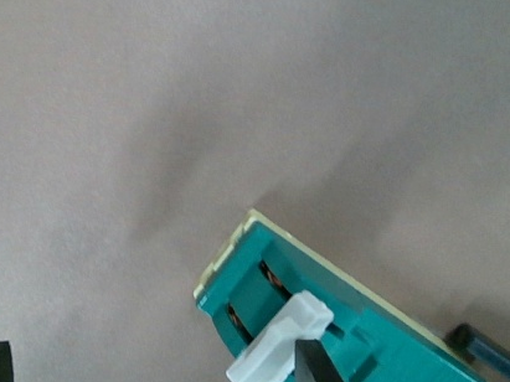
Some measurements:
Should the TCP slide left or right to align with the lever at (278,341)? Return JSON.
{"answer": "right"}
